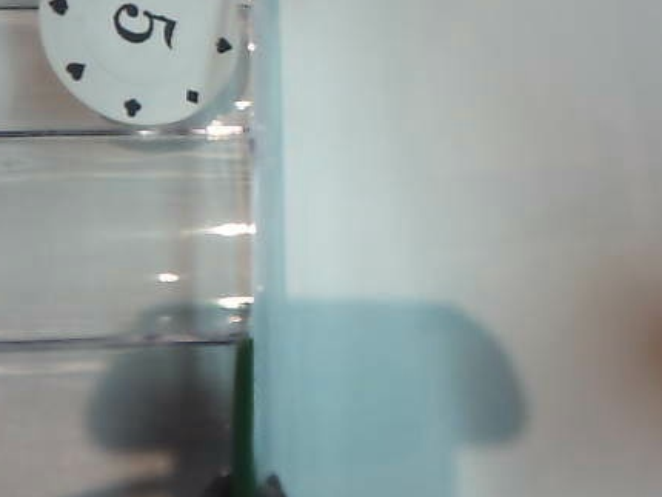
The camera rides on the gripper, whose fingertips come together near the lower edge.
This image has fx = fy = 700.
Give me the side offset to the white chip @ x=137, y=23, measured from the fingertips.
left by 2.8 cm
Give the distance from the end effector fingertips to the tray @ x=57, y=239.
7.2 cm
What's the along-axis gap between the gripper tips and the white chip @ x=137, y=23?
7.7 cm
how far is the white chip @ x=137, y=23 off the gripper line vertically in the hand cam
up by 3.9 cm
